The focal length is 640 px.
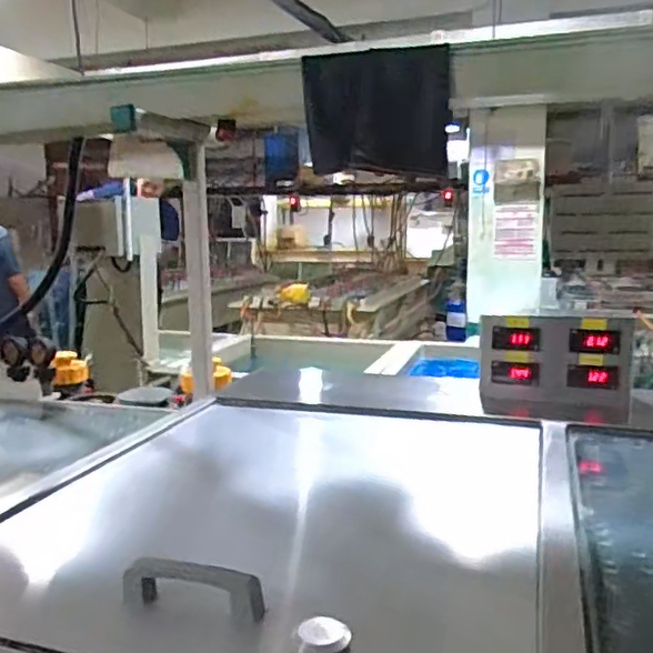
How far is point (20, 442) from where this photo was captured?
158.6 centimetres

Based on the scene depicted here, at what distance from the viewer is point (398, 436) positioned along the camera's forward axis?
52.23 inches

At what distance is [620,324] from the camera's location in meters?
1.27

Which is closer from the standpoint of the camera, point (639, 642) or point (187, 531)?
point (639, 642)

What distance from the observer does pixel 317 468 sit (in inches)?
50.60

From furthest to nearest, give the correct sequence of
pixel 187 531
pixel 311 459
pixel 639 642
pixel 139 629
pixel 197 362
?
pixel 197 362
pixel 311 459
pixel 187 531
pixel 639 642
pixel 139 629

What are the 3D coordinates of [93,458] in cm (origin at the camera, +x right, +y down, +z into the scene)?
(-40.9, 23.1, 112.7)

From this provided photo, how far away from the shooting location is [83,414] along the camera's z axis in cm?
151.8

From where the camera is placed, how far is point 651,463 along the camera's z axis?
991mm

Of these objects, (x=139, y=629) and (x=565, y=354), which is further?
(x=565, y=354)

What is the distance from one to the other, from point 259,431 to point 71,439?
60.5 centimetres

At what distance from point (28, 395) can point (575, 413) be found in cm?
137.8

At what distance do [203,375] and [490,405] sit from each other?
2.210 ft

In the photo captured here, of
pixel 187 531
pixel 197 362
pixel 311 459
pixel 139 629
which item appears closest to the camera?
pixel 139 629

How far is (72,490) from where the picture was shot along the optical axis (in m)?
2.57

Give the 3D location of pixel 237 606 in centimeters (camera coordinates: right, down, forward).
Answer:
(-8.6, 27.0, 61.7)

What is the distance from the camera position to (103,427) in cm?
152.2

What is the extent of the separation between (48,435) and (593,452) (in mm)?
1267

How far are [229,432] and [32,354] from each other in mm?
778

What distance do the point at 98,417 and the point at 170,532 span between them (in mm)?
469

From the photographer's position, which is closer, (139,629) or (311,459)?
(139,629)

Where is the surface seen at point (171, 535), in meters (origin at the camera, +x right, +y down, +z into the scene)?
(-0.280, 0.378, 1.159)

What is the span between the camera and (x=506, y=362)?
4.437 feet
